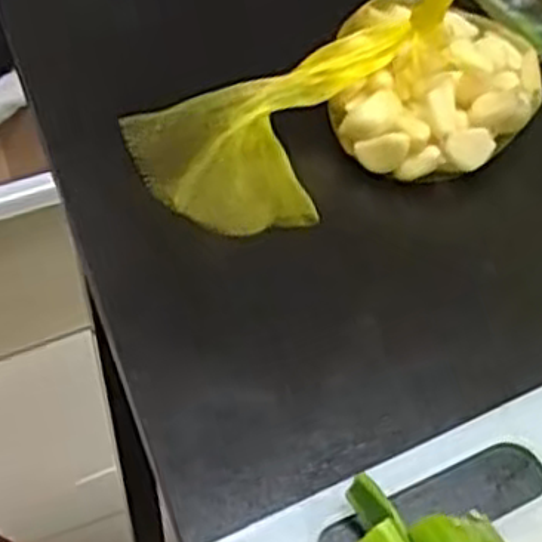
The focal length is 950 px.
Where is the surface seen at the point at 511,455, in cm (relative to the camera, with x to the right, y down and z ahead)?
(8.7, 6.7, 33.6)

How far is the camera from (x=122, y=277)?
0.556 m

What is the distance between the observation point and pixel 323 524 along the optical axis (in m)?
0.312

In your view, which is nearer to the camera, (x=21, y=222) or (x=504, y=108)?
(x=504, y=108)

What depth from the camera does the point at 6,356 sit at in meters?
1.265

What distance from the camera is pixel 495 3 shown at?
0.506 m

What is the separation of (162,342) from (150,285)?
37 millimetres

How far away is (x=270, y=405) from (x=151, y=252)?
12.0 centimetres

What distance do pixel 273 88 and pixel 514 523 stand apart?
0.214m

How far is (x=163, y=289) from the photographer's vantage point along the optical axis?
56.3 centimetres

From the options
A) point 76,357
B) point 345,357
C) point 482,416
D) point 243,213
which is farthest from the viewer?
point 76,357

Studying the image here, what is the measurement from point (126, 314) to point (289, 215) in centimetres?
19.2

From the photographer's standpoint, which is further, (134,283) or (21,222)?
(21,222)

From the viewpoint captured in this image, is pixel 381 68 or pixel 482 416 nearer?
pixel 482 416

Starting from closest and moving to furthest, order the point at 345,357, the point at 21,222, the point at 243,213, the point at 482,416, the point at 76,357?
the point at 482,416, the point at 243,213, the point at 345,357, the point at 21,222, the point at 76,357

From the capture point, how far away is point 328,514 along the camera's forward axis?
313 mm

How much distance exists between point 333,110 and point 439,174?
5.6 cm

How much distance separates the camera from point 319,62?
43.8 cm

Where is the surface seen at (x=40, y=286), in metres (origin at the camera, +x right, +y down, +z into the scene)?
(-0.278, 0.020, 1.157)

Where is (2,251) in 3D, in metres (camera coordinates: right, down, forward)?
(-0.299, -0.021, 1.071)

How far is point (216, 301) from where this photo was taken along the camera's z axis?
0.569 metres

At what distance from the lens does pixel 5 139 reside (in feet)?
3.400

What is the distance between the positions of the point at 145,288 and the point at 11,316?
2.208 feet
